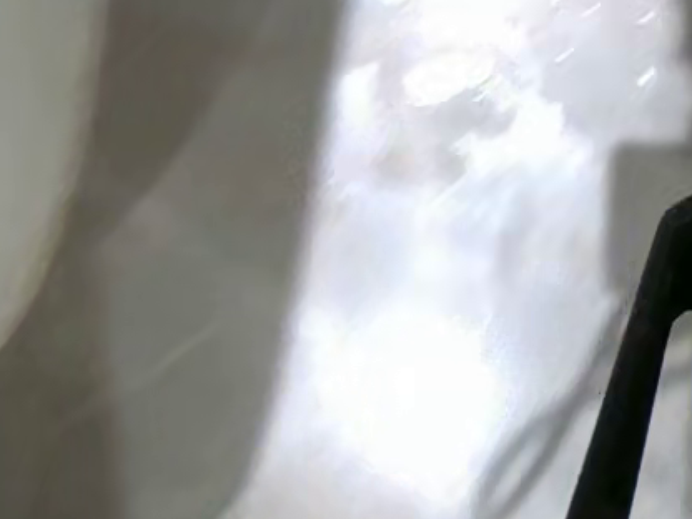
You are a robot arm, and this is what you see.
<question>Checking: how far is the spot at column 59, row 333 from my camera right now?
A) 190.4 cm
B) 44.4 cm
C) 91.9 cm
D) 394.4 cm</question>
<answer>B)</answer>
<question>Checking: how far is the spot at column 438, row 230 from my camera right now?
A) 62.7 cm
B) 39.5 cm</question>
<answer>B)</answer>
<question>Checking: how far is the spot at column 571, row 423 from my camera right now?
A) 40.4 cm
B) 75.5 cm</question>
<answer>A)</answer>
<question>Checking: how far is the spot at column 549, row 298 from my camera right now?
A) 19.0 cm
B) 39.2 cm</question>
<answer>B)</answer>
